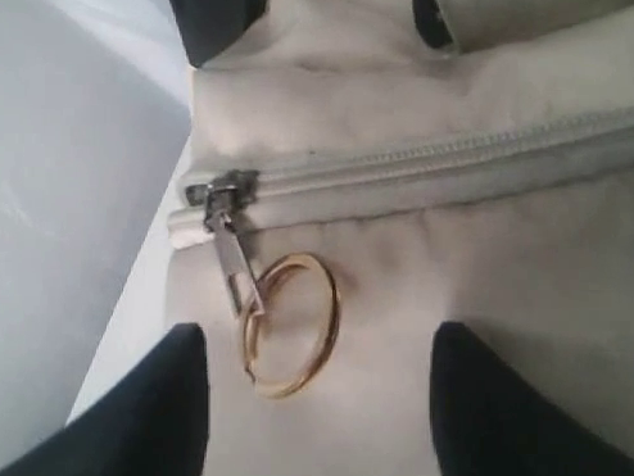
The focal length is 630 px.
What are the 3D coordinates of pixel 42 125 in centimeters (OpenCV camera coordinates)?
(-27.6, -11.4, 63.3)

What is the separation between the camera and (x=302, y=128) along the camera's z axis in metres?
0.14

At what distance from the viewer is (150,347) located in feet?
1.68

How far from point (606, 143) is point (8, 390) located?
577mm

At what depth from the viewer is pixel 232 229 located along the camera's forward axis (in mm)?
145

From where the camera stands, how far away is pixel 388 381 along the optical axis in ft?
0.43

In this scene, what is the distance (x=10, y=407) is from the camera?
56.8cm

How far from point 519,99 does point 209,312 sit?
8.7 centimetres

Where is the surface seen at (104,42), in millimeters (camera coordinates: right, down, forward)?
(-247, -227, 724)

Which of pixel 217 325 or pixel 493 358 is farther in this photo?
pixel 217 325

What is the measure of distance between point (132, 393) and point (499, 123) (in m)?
0.08

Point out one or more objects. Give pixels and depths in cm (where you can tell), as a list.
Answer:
- gold ring (293, 326)
- top flap zipper (478, 159): 12.2 cm
- slider (222, 194): 14.4 cm

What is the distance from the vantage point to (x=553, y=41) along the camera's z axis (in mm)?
127

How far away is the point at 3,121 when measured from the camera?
59.6 centimetres

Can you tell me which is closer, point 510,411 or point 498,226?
point 510,411

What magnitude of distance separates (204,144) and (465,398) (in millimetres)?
98

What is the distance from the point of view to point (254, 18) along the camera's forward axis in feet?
0.59
